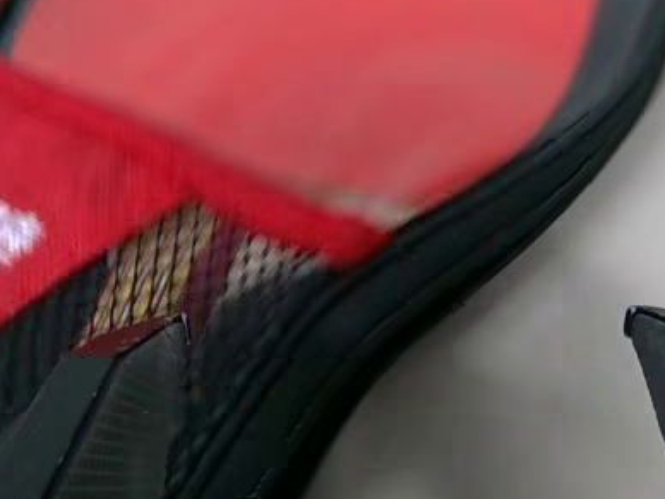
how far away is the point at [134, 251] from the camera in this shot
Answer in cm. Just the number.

14.4

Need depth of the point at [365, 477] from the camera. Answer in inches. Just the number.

5.3

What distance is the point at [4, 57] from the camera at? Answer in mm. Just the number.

203

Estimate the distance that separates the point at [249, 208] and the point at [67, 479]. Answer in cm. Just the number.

8.7

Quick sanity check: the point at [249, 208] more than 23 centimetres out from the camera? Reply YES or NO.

NO

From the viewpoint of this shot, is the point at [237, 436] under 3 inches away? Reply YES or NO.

NO

